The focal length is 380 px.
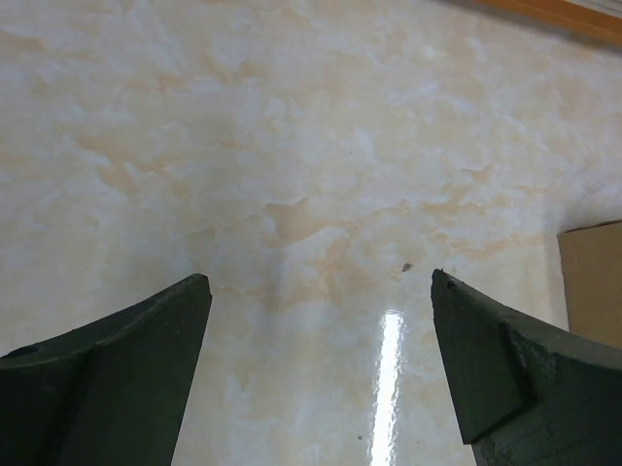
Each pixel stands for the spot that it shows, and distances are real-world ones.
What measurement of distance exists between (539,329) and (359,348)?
0.553 ft

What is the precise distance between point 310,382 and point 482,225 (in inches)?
6.59

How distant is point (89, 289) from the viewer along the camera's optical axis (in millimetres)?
220

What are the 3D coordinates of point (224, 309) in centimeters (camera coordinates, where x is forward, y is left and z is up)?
(23.4, 5.6, -4.7)

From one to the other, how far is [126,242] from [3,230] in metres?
0.067

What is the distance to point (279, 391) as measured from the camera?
232mm

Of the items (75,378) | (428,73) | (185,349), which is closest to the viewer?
(75,378)

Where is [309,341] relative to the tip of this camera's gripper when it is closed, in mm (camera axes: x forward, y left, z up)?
(92, 5, -49)

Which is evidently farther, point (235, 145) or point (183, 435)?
point (235, 145)

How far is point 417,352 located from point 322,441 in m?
0.083

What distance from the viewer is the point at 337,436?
23.4 cm

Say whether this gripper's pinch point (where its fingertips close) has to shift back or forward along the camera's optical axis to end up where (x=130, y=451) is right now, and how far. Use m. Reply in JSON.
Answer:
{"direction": "back", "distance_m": 0.061}

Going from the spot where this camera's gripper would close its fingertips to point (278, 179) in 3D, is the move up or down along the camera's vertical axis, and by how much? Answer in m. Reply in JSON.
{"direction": "up", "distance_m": 0.056}

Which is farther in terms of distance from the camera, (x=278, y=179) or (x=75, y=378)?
(x=278, y=179)

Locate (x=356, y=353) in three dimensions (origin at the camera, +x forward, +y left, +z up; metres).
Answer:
(0.246, -0.026, -0.078)

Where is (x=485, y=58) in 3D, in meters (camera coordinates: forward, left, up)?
(0.309, -0.139, 0.144)

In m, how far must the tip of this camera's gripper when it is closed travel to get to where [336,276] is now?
0.104

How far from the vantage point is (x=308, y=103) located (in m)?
0.269

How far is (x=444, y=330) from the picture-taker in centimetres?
13.1

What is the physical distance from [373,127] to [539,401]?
23.0 cm

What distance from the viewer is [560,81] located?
0.321 meters

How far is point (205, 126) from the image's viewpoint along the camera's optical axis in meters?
0.251

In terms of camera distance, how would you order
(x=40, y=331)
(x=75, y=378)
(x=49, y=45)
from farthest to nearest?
(x=49, y=45) > (x=40, y=331) > (x=75, y=378)

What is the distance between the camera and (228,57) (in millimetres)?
263

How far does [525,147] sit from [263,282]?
233 mm

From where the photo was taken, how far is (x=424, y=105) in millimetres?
289
